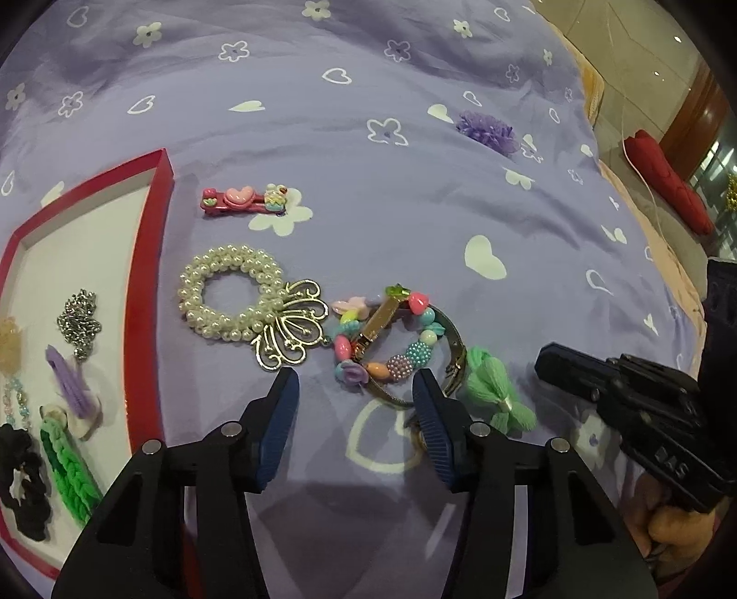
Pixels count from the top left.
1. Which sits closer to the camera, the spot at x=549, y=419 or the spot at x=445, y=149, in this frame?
the spot at x=549, y=419
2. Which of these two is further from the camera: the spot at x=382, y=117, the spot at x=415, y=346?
the spot at x=382, y=117
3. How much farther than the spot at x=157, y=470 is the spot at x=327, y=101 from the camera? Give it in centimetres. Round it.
~19 cm
